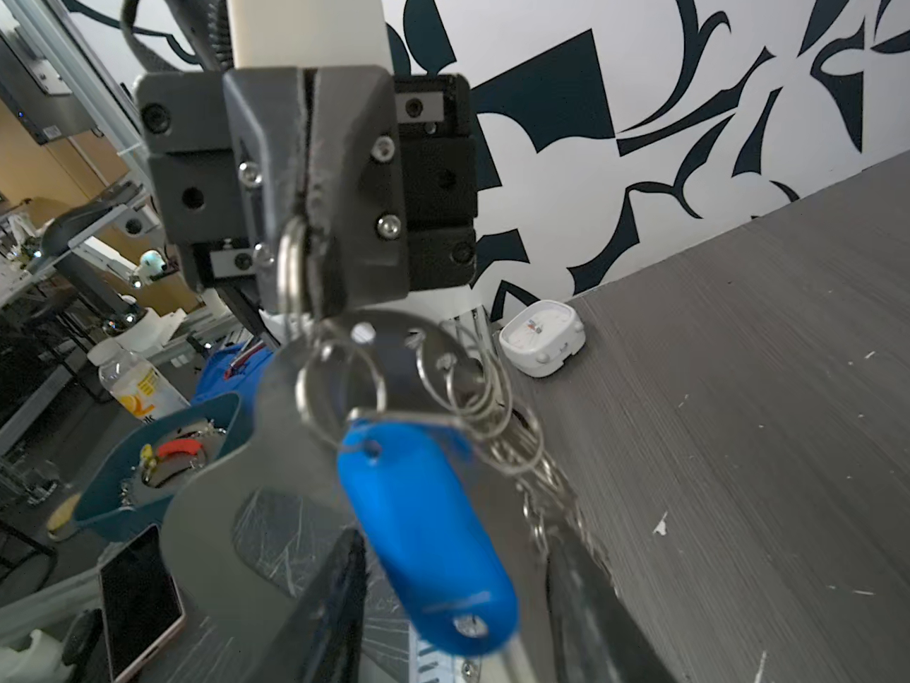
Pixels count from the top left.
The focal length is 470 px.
Facing the lens head-on, would the dark blue bin near (101, 515) be off to your right or left?
[a] right
[b] left

a

If this image were projected onto a see-through screen, is the dark blue bin near (101, 515) on the right or left for viewers behind the screen?
[a] left
[b] right

b

Suppose someone insists the small white clock near (543, 335) is not closer to the camera than the blue-tagged key near (416, 515). Are they right or wrong?
[a] wrong
[b] right

b

Which fits the blank to make this true, closer to or farther from: 'the blue-tagged key near (416, 515) is ___ the camera than the small white clock near (543, 335)'?
[a] closer to
[b] farther from

a

